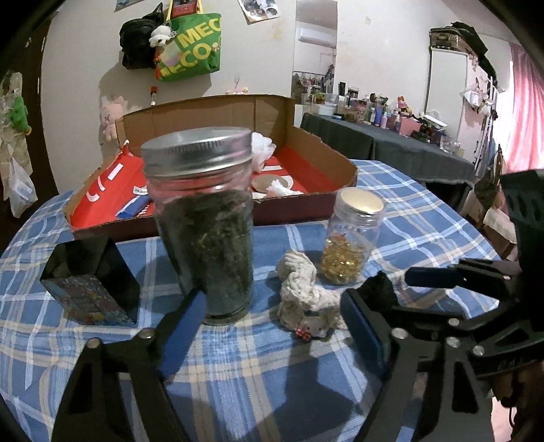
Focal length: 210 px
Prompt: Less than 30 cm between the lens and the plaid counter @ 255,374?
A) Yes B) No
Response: A

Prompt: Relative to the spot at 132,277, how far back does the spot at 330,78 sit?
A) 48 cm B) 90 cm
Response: B

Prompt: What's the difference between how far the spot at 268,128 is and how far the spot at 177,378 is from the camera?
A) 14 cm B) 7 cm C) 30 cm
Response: C

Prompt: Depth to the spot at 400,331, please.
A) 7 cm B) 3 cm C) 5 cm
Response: A

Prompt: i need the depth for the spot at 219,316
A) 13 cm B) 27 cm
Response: A

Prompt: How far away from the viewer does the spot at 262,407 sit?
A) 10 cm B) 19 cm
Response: A

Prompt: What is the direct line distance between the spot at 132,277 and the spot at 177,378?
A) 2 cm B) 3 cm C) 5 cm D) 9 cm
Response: D

